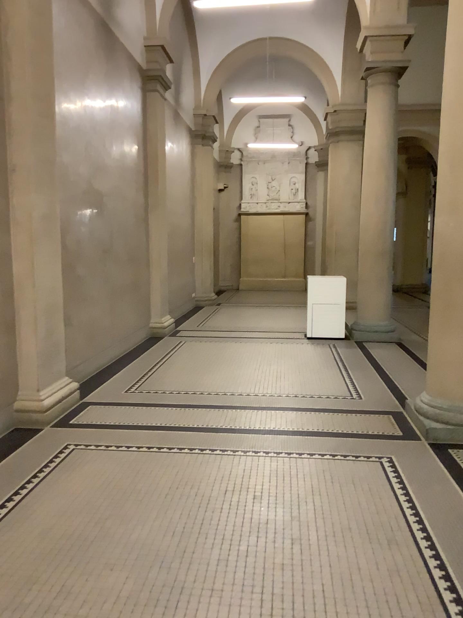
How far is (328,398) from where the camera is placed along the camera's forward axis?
15.9ft

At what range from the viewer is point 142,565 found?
241cm

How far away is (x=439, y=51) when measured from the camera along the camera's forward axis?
13.3ft

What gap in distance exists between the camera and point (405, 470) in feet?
11.1

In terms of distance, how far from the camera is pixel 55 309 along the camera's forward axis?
463cm

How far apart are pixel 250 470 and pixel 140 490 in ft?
2.45

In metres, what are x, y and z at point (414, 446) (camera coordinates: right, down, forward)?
(1.35, 1.03, 3.79)

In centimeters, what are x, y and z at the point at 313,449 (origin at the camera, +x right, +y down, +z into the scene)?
(60, 105, 377)

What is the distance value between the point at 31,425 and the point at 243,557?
8.20 ft

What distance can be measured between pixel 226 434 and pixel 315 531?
1453 millimetres

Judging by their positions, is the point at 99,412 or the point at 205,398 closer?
the point at 99,412

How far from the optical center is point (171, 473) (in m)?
3.38

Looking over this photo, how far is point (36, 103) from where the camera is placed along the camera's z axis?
4250 millimetres

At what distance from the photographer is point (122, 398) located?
194 inches

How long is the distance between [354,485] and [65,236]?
3.32 meters

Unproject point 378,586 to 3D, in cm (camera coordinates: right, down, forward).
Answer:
(65, 124, 227)

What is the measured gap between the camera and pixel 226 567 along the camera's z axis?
240cm

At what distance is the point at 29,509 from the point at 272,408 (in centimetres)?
233

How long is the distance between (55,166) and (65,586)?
345cm
